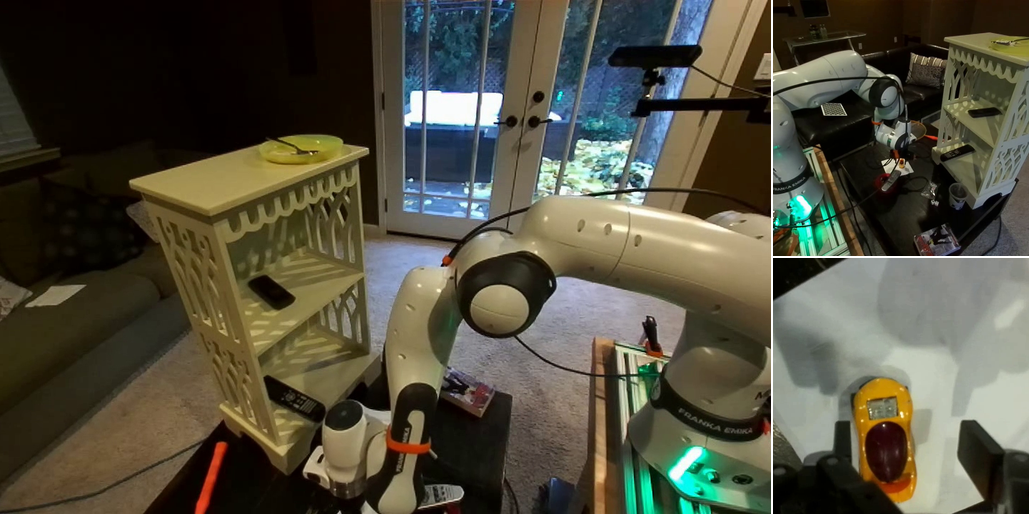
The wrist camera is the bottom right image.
> The spot at pixel (827, 414) is how far from the glossy yellow toy car at (885, 439) (metres)? Roughly is fine. Answer in a sentence.
A string stretched from the glossy yellow toy car at (885, 439) to the spot at pixel (827, 414) would measure 0.03 m.
> Looking at this photo, what's the depth of the glossy yellow toy car at (885, 439) (metres)? Roughly is fine. Answer in a sentence.
Relative to the camera, the glossy yellow toy car at (885, 439) sits at a depth of 0.17 m.
> How far would I have to move to get from the spot at pixel (929, 362) to the spot at pixel (946, 426) in a straight line (metres)? Roughly is fine. Answer in a sentence.
Measured point to point, the spot at pixel (929, 362) and the spot at pixel (946, 426) are 0.04 m apart.
> Which one is farther, camera-wise: the spot at pixel (931, 269) or the spot at pixel (1010, 421)? Answer in a sentence.
Of the spot at pixel (931, 269) and the spot at pixel (1010, 421), the one sitting further away is the spot at pixel (1010, 421).
> The spot at pixel (909, 412) — depth (metres)? Roughly is fine. Answer in a sentence.
The photo places the spot at pixel (909, 412) at a depth of 0.18 m.
> Compute the depth of the spot at pixel (905, 413) in camera coordinates. (in metres) Roughly is fine. Answer in a sentence.
In this image, the depth of the spot at pixel (905, 413) is roughly 0.18 m.
> What distance is there between the spot at pixel (905, 413) and the spot at pixel (931, 269) (metres)? Roughly is fine. Answer in a sentence.
The real-world distance between the spot at pixel (905, 413) and the spot at pixel (931, 269) is approximately 0.07 m.
